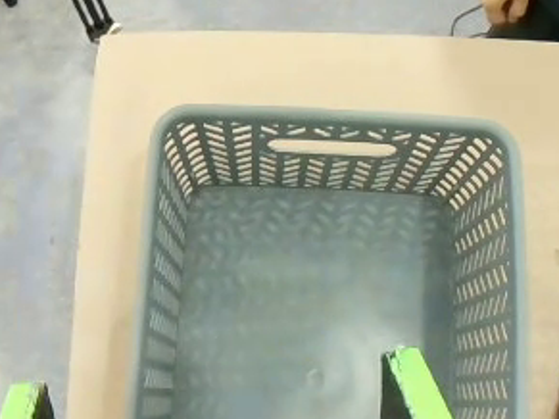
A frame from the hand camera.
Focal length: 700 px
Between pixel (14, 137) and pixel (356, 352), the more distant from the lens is pixel (14, 137).
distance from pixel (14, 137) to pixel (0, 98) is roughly 107 millimetres
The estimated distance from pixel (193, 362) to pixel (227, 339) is 30 millimetres.
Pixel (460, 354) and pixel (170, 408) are 208 millimetres apart.
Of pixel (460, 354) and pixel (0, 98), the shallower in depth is pixel (460, 354).
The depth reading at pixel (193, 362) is 489 millimetres.
